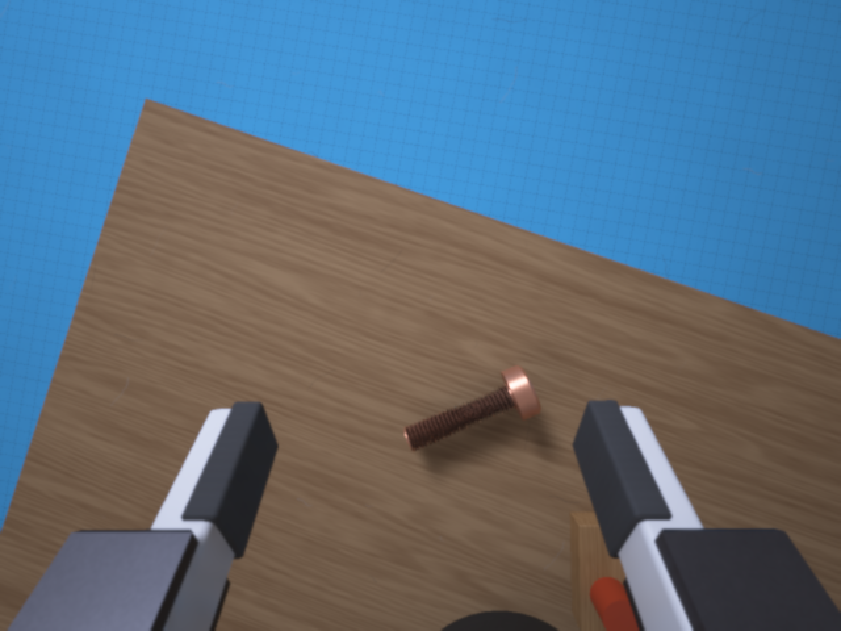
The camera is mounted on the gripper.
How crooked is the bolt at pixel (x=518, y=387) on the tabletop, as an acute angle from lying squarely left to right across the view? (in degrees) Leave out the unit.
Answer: 24
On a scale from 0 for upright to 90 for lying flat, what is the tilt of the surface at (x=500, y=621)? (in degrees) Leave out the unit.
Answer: 4
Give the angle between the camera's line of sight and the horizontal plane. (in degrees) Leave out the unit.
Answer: 87
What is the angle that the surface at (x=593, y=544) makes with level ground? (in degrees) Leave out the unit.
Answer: 0
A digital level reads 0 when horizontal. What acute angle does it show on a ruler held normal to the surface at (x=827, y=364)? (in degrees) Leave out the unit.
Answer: 90
